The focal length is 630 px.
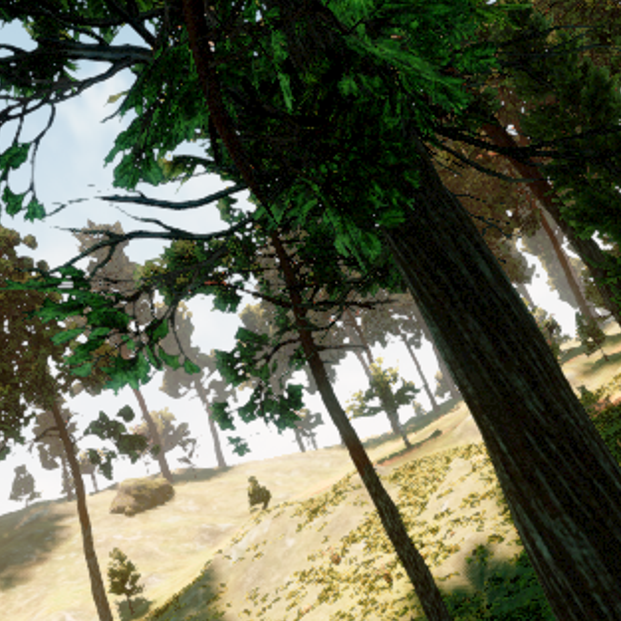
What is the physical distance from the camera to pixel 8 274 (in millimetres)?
36297

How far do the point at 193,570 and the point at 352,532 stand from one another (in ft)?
51.7

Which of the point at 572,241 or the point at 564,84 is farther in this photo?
the point at 572,241

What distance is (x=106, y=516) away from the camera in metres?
57.5

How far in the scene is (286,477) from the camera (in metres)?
66.1

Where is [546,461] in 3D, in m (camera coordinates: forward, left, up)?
(7.98, -3.06, -1.94)

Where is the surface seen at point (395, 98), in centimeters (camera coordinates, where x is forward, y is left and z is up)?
(384, -54, 130)

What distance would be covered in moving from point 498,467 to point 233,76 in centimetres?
665

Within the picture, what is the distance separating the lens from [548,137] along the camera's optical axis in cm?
2133

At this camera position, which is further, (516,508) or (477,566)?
(477,566)

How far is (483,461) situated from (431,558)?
743cm

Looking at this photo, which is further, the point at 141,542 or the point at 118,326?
the point at 141,542

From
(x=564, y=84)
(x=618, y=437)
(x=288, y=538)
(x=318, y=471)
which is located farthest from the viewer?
(x=318, y=471)

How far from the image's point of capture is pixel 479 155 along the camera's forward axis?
4286cm

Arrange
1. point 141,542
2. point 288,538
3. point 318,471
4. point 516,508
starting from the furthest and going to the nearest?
point 318,471
point 141,542
point 288,538
point 516,508

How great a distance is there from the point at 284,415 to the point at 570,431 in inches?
520

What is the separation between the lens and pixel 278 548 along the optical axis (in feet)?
108

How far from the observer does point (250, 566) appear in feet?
108

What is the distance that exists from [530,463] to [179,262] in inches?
584

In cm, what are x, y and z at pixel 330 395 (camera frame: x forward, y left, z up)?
(1942, -69, -261)

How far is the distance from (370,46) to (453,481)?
2785 cm

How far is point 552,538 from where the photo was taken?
7.85m

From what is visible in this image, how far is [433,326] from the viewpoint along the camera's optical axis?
29.7ft
